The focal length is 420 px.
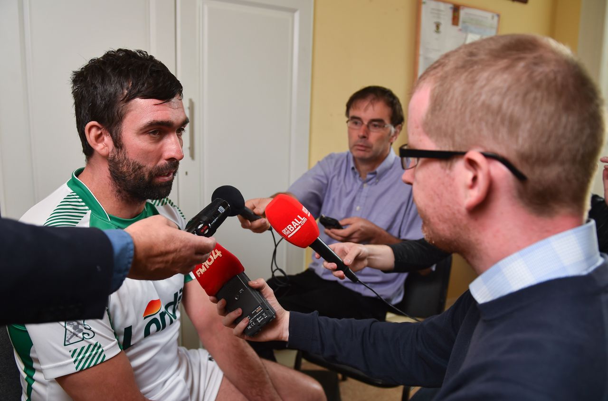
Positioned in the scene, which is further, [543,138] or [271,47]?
[271,47]

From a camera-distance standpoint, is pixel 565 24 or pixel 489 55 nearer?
pixel 489 55

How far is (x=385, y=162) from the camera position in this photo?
2389mm

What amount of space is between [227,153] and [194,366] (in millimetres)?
1362

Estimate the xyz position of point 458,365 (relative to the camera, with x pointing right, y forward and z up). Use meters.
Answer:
(0.30, 0.82, -0.32)

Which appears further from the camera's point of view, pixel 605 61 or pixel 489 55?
pixel 605 61

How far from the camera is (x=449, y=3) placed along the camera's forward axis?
306cm

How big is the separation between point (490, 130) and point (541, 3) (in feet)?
11.8

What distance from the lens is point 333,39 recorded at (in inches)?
108

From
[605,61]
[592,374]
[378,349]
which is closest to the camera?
[592,374]

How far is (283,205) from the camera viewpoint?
125 cm

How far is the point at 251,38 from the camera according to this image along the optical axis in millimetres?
2490

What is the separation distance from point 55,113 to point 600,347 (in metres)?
2.29

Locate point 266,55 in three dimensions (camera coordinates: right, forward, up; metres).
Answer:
(-0.23, 2.55, 0.88)

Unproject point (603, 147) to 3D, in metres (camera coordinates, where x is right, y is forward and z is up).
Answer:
(0.54, 0.76, 0.10)

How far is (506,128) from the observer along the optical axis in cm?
70

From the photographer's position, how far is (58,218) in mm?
1134

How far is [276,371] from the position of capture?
1.55 m

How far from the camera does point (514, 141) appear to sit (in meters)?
0.70

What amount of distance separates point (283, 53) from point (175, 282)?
172 cm

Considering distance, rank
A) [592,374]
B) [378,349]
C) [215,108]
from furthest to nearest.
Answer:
[215,108] → [378,349] → [592,374]

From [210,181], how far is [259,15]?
1.03 m

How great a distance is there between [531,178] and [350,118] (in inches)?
71.5
